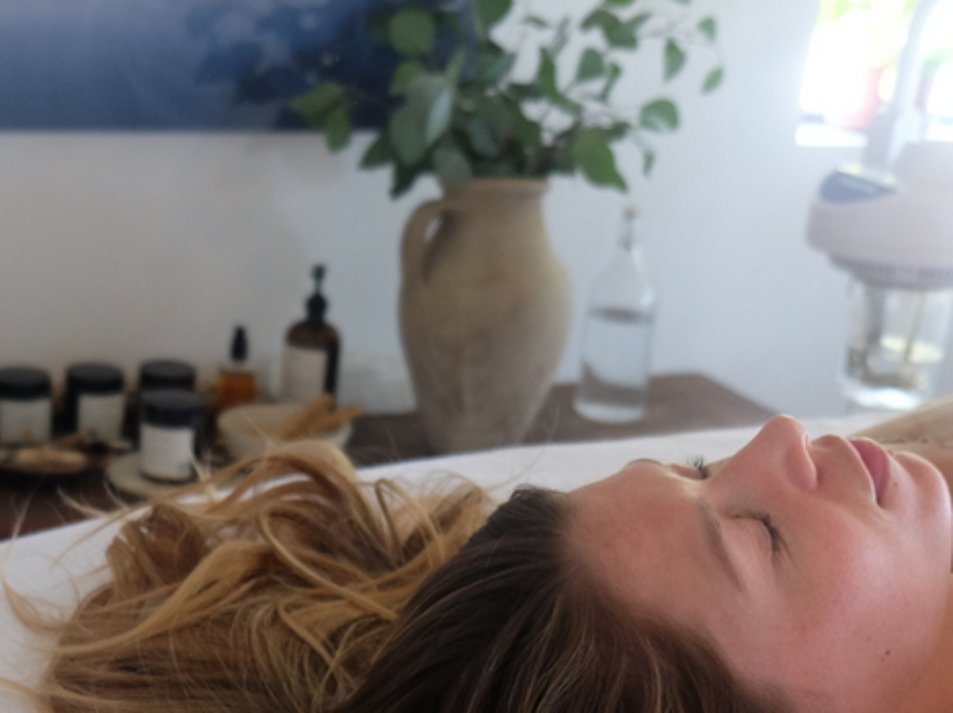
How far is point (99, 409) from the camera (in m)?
2.045
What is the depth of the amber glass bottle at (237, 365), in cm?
215.6
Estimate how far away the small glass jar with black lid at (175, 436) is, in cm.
189.8
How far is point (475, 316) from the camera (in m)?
2.068
